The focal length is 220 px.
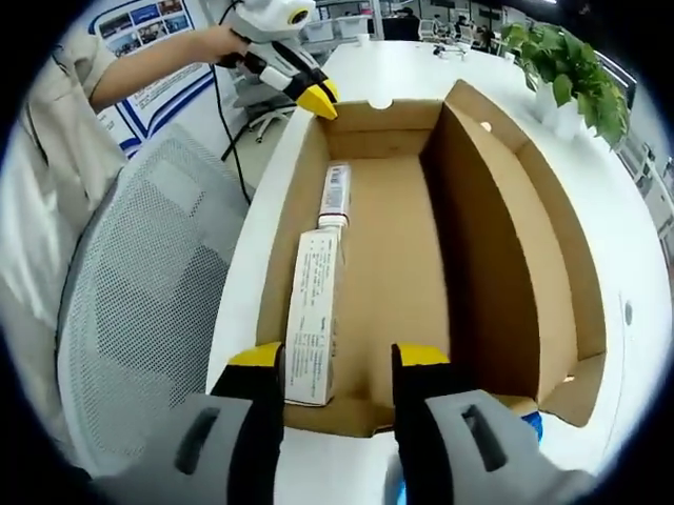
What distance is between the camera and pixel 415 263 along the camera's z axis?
199mm

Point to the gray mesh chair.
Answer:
[137, 316]

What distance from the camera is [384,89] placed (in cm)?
41.2

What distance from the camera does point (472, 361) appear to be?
0.446 ft

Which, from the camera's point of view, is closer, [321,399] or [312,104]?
[321,399]

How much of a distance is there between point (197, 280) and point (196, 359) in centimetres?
10.3

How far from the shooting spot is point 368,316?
184mm

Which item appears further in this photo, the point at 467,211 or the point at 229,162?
the point at 229,162

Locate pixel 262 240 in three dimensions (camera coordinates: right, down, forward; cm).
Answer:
(-8.7, -1.0, 24.6)

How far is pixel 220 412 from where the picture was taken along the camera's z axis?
0.156 ft

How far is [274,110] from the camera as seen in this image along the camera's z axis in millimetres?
1856

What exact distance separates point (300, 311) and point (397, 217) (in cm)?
14.8

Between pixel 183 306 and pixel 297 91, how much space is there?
28.0 cm

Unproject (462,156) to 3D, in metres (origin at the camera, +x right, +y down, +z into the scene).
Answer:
(0.119, -0.088, 0.174)

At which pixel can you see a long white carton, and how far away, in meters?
[312,316], 0.129 meters

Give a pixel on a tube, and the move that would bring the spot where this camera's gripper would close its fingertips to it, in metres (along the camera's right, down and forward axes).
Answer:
[335,192], offset (-0.014, -0.113, 0.095)

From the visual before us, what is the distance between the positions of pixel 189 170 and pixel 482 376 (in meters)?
0.37

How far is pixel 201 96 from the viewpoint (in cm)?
124.1

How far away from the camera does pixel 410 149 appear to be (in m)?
0.26

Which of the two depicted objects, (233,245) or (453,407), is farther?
(233,245)
